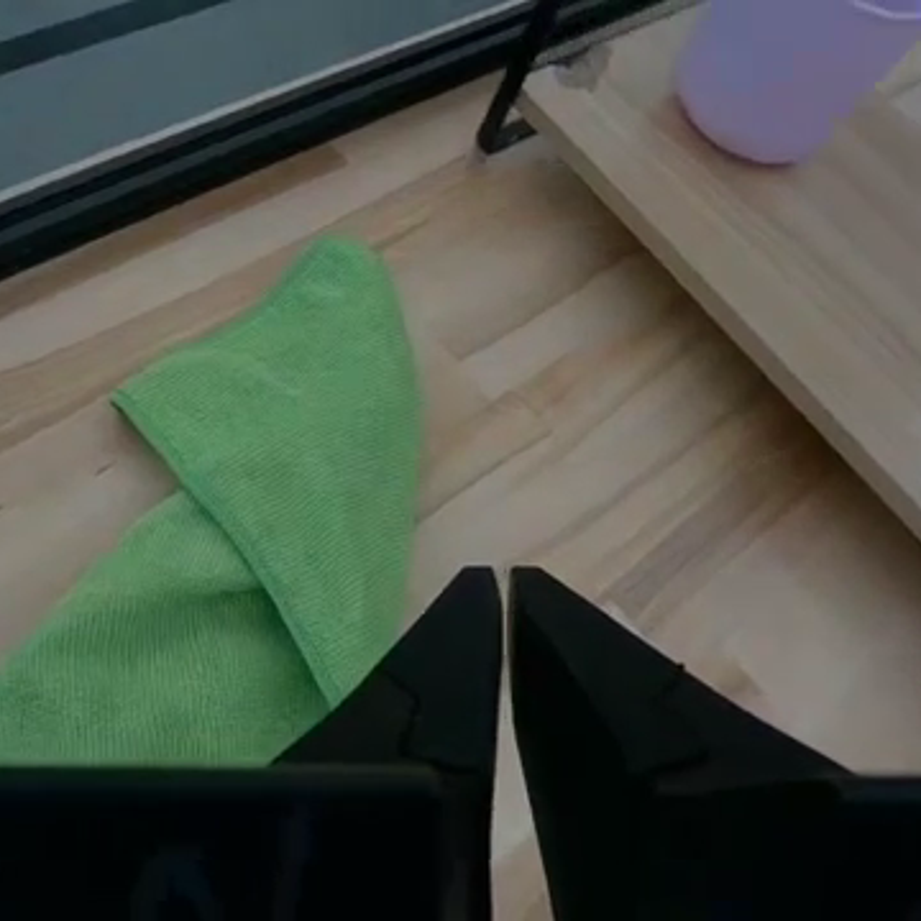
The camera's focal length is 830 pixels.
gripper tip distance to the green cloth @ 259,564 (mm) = 179
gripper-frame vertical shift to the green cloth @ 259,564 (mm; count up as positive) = -68
